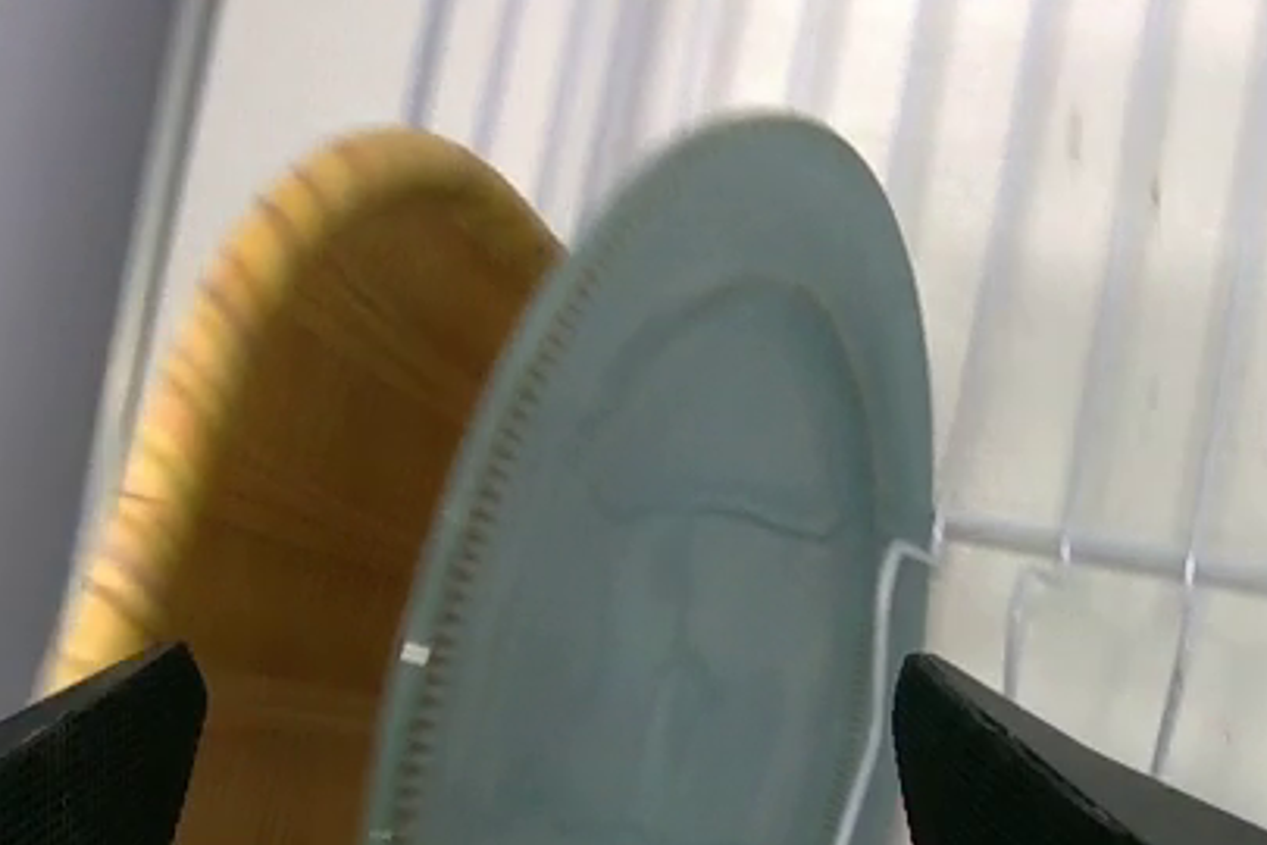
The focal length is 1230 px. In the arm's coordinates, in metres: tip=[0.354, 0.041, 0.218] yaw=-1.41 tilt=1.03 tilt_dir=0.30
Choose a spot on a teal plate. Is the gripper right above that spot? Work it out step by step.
Teal plate: at (627, 715)
Going straight down, the gripper lands at: (605, 667)
Offset right in the image ≈ 0.000 m
Offset up in the image ≈ -0.008 m
Image right, in the arm's axes = (cos(yaw), sin(yaw)) = (cos(-1.41), sin(-1.41)) = (0.160, -0.987)
Image up, in the arm's axes = (-sin(yaw), cos(yaw)) = (0.987, 0.160)
Move = offset right × image right + offset up × image up = 0.000 × (0.160, -0.987) + (-0.008) × (0.987, 0.160) = (-0.008, -0.001) m
Goal = tip + move = (0.354, 0.041) + (-0.008, -0.001) = (0.346, 0.040) m
Length of the move = √((-0.008)² + (-0.001)²) = 0.008 m
Lined up (within 0.02 m)? 0.008 < 0.02, so yes
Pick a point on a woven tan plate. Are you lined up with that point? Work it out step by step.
Woven tan plate: at (361, 305)
Going straight down, the gripper lands at: (605, 667)
Offset right in the image ≈ -0.035 m
Offset up in the image ≈ 0.053 m
Image right, in the arm's axes = (cos(yaw), sin(yaw)) = (cos(-1.41), sin(-1.41)) = (0.160, -0.987)
Image up, in the arm's axes = (-sin(yaw), cos(yaw)) = (0.987, 0.160)
Move = offset right × image right + offset up × image up = -0.035 × (0.160, -0.987) + 0.053 × (0.987, 0.160) = (0.047, 0.043) m
Goal = tip + move = (0.354, 0.041) + (0.047, 0.043) = (0.401, 0.084) m
Length of the move = √(0.047² + 0.043²) = 0.064 m
Lined up (within 0.02 m)? 0.064 ≥ 0.02, so no
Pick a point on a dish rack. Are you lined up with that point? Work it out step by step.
Dish rack: at (1202, 57)
Going straight down, the gripper lands at: (605, 667)
Offset right in the image ≈ 0.128 m
Offset up in the image ≈ 0.168 m
Image right, in the arm's axes = (cos(yaw), sin(yaw)) = (cos(-1.41), sin(-1.41)) = (0.160, -0.987)
Image up, in the arm's axes = (-sin(yaw), cos(yaw)) = (0.987, 0.160)
Move = offset right × image right + offset up × image up = 0.128 × (0.160, -0.987) + 0.168 × (0.987, 0.160) = (0.186, -0.099) m
Goal = tip + move = (0.354, 0.041) + (0.186, -0.099) = (0.540, -0.058) m
Length of the move = √(0.186² + (-0.099)²) = 0.211 m
Lined up (within 0.02 m)? 0.211 ≥ 0.02, so no
